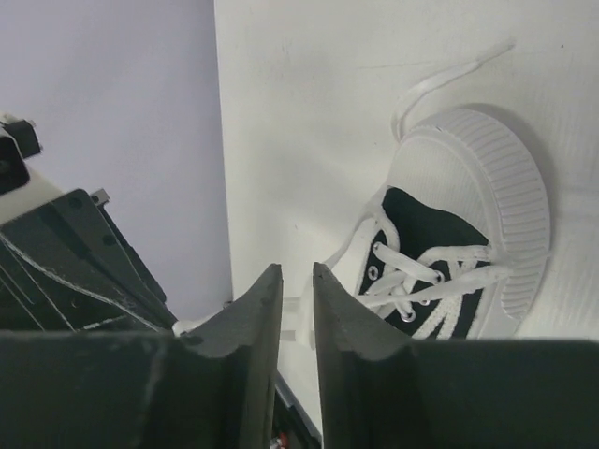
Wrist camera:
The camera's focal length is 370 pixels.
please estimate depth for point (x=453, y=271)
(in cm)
around 18.7 cm
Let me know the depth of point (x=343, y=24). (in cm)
around 30.1 cm
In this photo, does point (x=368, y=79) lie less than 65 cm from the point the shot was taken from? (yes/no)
yes
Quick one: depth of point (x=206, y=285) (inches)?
around 32.9 in
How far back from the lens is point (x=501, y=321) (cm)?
around 18.9 cm
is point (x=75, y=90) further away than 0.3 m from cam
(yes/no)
yes
